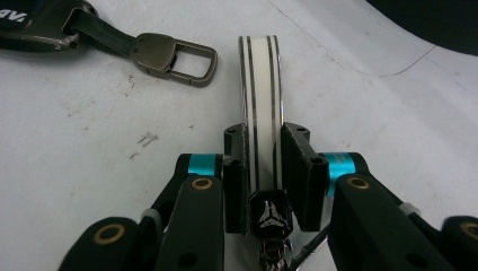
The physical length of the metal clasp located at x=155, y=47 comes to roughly 1.6 in.
